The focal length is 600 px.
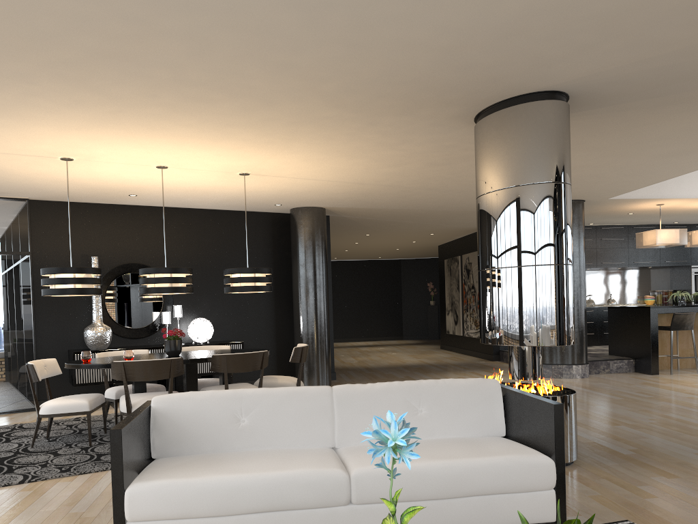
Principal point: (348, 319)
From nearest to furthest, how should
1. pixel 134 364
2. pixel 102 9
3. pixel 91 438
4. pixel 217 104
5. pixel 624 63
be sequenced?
1. pixel 102 9
2. pixel 624 63
3. pixel 217 104
4. pixel 134 364
5. pixel 91 438

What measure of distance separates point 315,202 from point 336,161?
251 centimetres

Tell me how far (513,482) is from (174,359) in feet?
12.1

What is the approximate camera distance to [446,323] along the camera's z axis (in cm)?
1544

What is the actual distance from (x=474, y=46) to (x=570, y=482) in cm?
285

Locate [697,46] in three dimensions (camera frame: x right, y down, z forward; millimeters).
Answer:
(2107, -1652, 3637)

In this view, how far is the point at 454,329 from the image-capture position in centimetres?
1462

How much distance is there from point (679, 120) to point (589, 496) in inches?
135

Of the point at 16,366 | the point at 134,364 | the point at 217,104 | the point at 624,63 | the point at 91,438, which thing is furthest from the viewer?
the point at 16,366

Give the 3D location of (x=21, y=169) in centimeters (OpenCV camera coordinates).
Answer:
(-336, -154, 617)

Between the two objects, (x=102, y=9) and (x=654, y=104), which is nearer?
(x=102, y=9)

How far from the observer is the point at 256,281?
6493mm

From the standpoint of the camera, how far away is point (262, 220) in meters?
9.38

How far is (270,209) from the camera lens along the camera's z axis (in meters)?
9.22

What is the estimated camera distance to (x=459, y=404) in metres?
3.34

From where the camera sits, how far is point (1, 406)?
7616 millimetres

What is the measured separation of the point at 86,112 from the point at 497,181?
3.13 metres

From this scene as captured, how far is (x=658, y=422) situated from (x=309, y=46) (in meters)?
4.78

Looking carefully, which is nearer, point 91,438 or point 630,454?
point 630,454

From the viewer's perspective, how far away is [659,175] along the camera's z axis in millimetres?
7545

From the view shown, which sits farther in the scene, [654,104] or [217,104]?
[654,104]

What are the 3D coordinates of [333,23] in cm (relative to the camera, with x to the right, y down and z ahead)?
(-8, -157, 320)

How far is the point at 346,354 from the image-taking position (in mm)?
15170
